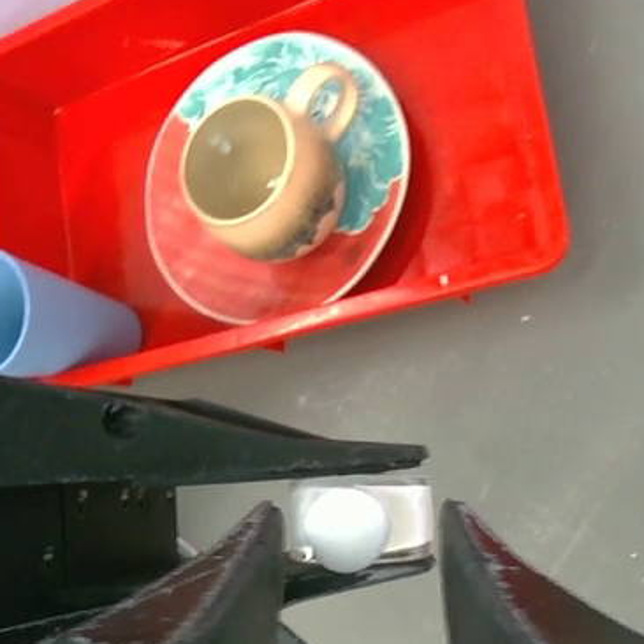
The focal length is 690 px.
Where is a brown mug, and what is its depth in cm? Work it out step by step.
Location: (261, 166)
Edges: (186, 146), (341, 168)
Apparent size = sqrt((341 - 186)**2 + (168 - 146)**2) = 157 px
Physical size ~ 10.2 cm
Distance = focal length * physical size / apparent size = 690 * 10.2 / 157 = 44.8 cm
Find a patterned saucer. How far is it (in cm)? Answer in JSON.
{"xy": [236, 291], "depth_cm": 52.2}
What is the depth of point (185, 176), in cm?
44.6
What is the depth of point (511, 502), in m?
0.46
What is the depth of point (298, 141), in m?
0.42
